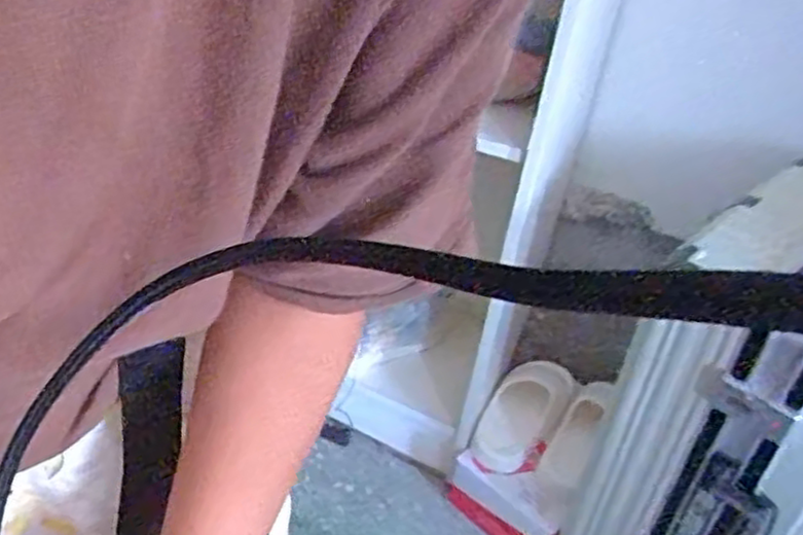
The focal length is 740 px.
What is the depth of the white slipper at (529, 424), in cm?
123.4
